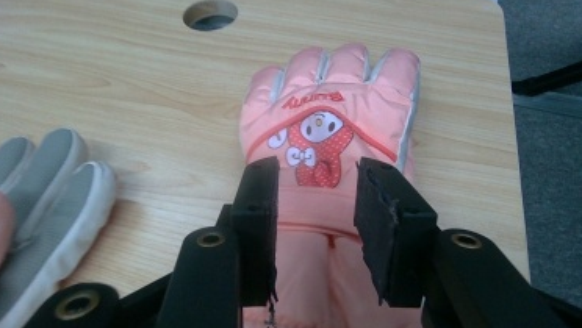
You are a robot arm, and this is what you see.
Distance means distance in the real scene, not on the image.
The distance of pixel (479, 89) from pixel (171, 94) is about 0.226 metres.
The estimated distance from pixel (61, 211) to pixel (326, 238) is 0.138 metres.
Of pixel (61, 211) and pixel (479, 89), the one sitting further away is pixel (479, 89).
Judging by eye, pixel (512, 222) is 0.191 metres from the camera.
The vector from pixel (481, 189) to pixel (512, 222) has a length of 0.024 metres.
